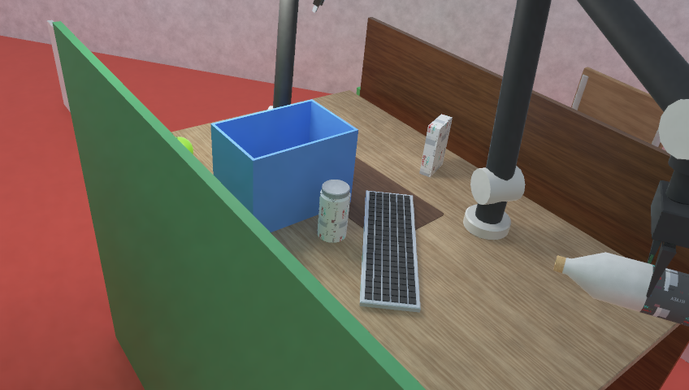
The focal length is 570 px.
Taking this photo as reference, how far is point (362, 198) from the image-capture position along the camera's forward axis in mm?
1558

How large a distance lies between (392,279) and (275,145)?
50.8 centimetres

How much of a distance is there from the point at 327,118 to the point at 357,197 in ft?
0.76

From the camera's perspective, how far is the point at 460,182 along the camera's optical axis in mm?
1677

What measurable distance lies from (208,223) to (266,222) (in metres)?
0.44

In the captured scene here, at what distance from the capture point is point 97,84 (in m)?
1.25

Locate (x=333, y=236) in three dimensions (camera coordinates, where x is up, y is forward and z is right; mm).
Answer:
(-99, 1372, -26)

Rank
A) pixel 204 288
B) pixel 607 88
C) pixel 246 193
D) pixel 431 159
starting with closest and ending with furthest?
pixel 204 288 → pixel 246 193 → pixel 431 159 → pixel 607 88

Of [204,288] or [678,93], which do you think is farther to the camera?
[204,288]

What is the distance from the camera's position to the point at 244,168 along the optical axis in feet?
4.25

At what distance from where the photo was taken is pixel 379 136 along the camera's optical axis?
1869mm

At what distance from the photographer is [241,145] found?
1.46m

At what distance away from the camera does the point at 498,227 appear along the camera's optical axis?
1.44m

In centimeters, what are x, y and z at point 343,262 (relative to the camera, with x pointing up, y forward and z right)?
(-15.9, 133.4, -0.3)

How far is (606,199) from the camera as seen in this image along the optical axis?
1509mm

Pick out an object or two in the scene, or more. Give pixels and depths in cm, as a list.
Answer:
- bottle [630, 284]: 99.1 cm
- box [435, 145]: 162.4 cm
- keyboard [389, 253]: 135.0 cm
- jar [333, 210]: 133.0 cm

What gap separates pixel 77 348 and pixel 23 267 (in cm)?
53.5

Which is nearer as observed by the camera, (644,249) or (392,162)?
(644,249)
